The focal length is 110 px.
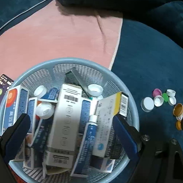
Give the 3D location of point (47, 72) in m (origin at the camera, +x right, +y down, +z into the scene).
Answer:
(-0.093, -0.042, 0.225)

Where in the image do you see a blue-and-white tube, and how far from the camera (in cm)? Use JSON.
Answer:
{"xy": [90, 131], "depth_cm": 16.3}

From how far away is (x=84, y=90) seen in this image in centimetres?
23.7

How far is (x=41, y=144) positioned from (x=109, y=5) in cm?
55.7

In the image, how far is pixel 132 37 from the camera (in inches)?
15.73

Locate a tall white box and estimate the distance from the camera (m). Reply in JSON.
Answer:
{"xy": [67, 122], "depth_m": 0.158}

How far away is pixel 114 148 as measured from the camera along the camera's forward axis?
132 mm

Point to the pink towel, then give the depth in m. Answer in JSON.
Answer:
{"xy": [45, 35], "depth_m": 0.358}

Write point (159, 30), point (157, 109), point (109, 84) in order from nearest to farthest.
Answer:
point (109, 84), point (157, 109), point (159, 30)

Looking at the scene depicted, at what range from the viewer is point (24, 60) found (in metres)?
0.299

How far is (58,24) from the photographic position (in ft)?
1.295

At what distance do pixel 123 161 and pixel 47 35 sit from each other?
0.443 meters

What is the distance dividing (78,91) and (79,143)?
0.284ft

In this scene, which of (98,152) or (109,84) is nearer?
(98,152)

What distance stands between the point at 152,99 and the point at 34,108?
302mm

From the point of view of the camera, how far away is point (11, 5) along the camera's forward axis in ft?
1.153

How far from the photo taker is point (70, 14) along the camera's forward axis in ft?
1.429

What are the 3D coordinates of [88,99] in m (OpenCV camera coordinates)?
(-0.005, 0.015, 0.204)

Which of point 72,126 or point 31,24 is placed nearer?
point 72,126

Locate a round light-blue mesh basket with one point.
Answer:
[65, 59]

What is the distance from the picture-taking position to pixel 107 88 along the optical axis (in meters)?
0.238
